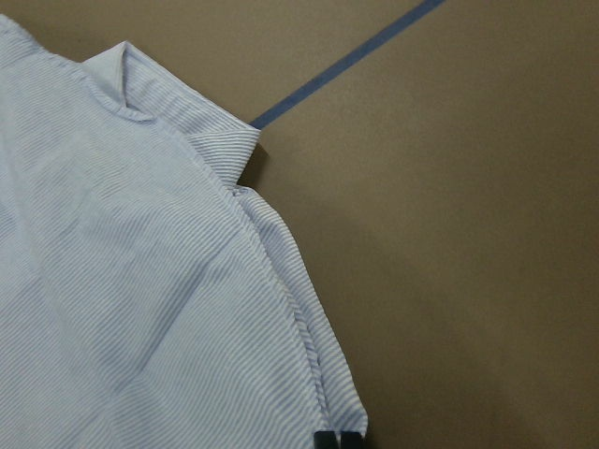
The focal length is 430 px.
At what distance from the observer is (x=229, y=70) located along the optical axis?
314 millimetres

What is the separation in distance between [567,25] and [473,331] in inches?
7.71

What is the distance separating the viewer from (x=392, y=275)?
24.0 cm

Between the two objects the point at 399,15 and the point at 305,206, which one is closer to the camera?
the point at 305,206

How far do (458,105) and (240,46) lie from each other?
0.532ft

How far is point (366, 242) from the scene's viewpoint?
0.249 meters

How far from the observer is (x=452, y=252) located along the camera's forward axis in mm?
236

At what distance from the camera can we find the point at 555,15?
10.52 inches

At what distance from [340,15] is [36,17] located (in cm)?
28.5

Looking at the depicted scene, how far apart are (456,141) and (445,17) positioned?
94mm

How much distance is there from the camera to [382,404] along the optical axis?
22.0 centimetres

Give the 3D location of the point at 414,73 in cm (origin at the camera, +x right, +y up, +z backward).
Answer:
(7.3, 9.6, -27.9)

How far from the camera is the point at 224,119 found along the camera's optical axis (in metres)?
0.319

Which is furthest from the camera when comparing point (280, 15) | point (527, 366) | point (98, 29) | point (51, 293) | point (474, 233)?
point (98, 29)

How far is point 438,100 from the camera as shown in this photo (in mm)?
268

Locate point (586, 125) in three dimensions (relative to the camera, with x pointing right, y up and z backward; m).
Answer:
(0.159, 0.054, -0.240)

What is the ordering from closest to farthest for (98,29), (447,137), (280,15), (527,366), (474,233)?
1. (527,366)
2. (474,233)
3. (447,137)
4. (280,15)
5. (98,29)

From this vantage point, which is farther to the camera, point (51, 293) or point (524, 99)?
point (51, 293)

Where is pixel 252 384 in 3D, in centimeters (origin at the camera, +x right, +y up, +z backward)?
(-2.5, -8.5, -22.6)

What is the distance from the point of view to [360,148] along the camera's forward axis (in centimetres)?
26.8

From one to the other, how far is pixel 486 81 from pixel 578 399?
7.13 inches

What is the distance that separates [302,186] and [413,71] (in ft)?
0.342

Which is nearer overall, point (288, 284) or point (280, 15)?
point (288, 284)
